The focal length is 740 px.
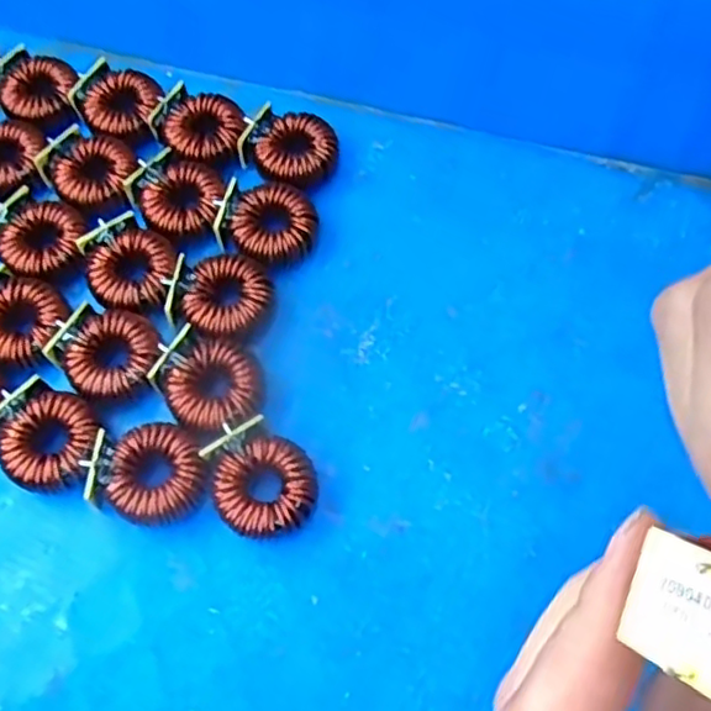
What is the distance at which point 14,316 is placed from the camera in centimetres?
29.2

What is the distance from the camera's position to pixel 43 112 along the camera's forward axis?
335 mm

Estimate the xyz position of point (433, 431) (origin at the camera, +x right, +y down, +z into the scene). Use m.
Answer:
(0.030, 0.029, 0.281)

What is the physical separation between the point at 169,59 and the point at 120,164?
0.233 ft

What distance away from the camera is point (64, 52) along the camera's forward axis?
1.211ft

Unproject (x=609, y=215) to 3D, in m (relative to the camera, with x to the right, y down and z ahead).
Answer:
(0.109, -0.060, 0.316)

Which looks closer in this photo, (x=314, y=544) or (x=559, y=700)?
(x=559, y=700)

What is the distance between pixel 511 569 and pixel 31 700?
0.167 metres

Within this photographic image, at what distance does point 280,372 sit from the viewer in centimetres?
28.9

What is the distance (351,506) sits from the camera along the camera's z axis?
0.270 m

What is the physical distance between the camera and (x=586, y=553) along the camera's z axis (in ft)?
0.849

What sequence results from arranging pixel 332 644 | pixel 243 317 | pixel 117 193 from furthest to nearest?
pixel 117 193 > pixel 243 317 > pixel 332 644

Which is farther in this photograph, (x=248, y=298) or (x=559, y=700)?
(x=248, y=298)

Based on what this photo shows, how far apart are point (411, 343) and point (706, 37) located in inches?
6.03

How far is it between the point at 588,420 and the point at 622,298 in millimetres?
55

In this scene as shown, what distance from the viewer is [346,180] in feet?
1.080

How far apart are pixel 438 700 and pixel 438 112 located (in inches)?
9.53

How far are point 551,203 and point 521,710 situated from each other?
23.9 cm

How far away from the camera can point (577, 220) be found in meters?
0.317

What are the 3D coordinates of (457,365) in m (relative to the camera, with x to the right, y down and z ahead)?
(0.040, 0.004, 0.293)

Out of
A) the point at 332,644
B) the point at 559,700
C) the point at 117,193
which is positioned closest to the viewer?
the point at 559,700

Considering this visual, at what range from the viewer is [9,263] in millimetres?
302

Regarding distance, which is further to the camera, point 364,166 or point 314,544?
point 364,166
